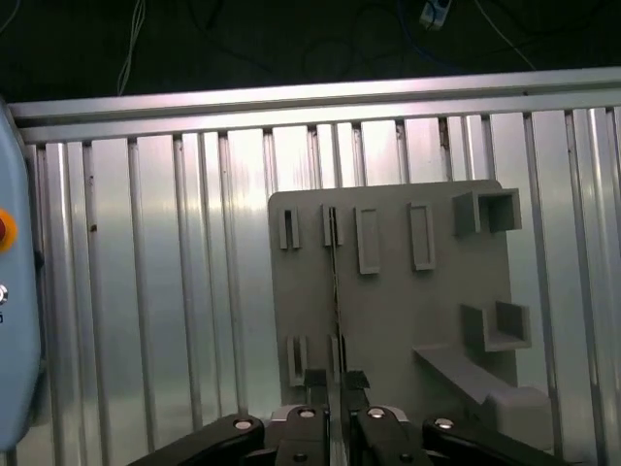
Operator: For this image, determine the depth of the spot at pixel x=588, y=58. Answer in mm. Format: JSON
Robot: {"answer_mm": 1219}
Operator: Any idea how far the spot at pixel x=318, y=252 is from the spot at pixel x=259, y=397 in mm? Format: JSON
Robot: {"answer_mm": 136}
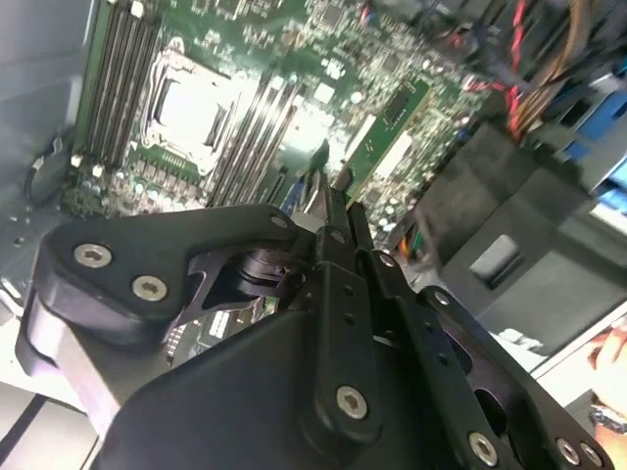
Operator: For this image, determine the depth of the spot at pixel x=617, y=278. Answer in mm. Format: JSON
Robot: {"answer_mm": 231}
Operator: Any idea how far the spot at pixel x=385, y=361 is from the spot at pixel x=254, y=428 in mm? Format: JSON
Robot: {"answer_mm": 38}
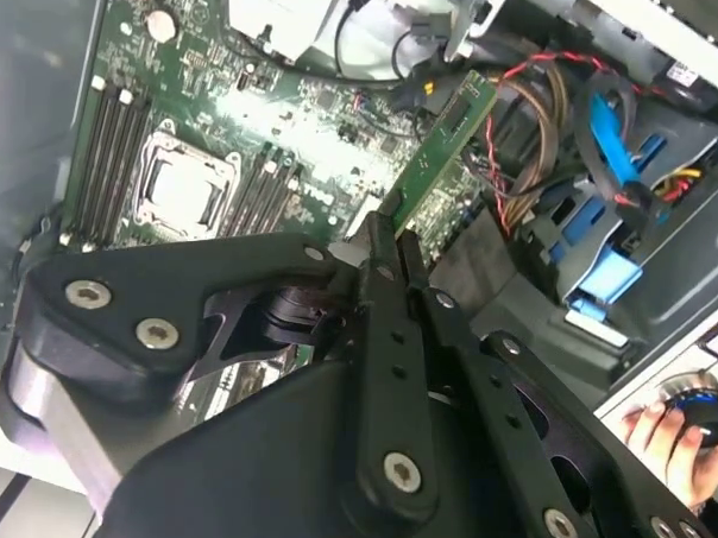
Operator: For this image, determine the depth of the spot at pixel x=315, y=350. Answer in mm. Format: JSON
Robot: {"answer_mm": 115}
Operator: Any idea how far the spot at pixel x=274, y=462 is from the spot at pixel x=534, y=94 in mm? Format: JSON
Robot: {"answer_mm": 246}
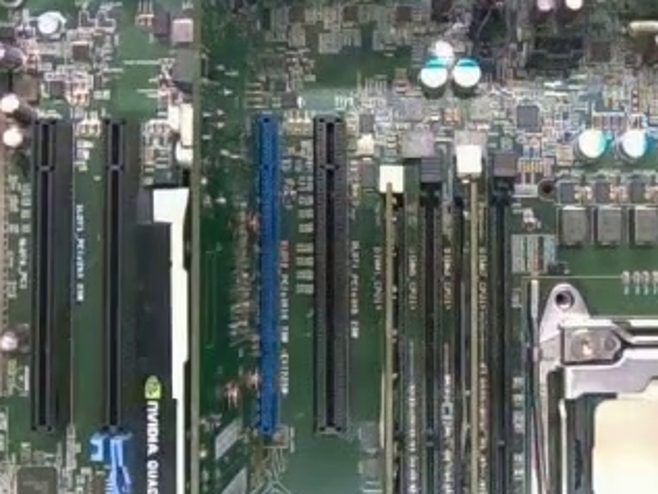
Operator: For this image, determine the depth of the spot at pixel x=652, y=243. Answer in mm. Format: JSON
Robot: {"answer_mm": 231}
Operator: Any idea how far the spot at pixel x=652, y=243 is from the spot at pixel x=185, y=490 in mm? Format: JSON
Robot: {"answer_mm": 144}
